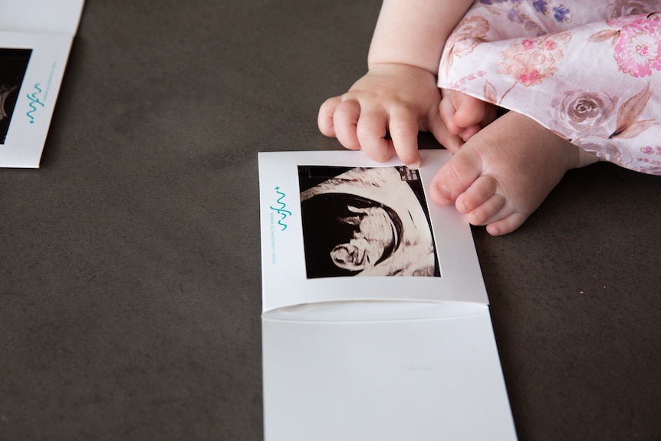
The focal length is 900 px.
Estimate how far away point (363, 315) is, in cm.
52.5
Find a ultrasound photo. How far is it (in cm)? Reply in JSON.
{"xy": [366, 222], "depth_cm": 56.0}
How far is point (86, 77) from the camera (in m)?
0.65
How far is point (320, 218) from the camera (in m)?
0.56
